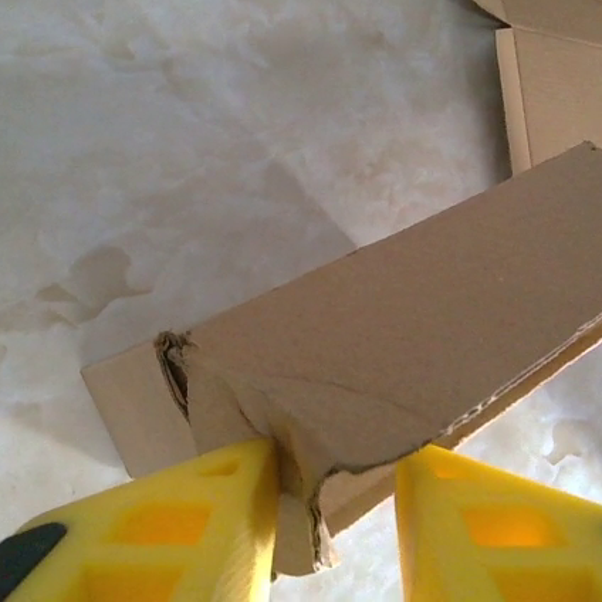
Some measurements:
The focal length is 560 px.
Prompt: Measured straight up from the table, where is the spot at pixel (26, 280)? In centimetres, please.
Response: It's 0.0 centimetres up.

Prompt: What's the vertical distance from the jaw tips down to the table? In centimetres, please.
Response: The tips are 17.2 centimetres up.

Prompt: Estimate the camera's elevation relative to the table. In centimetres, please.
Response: The camera is at 25.6 centimetres.

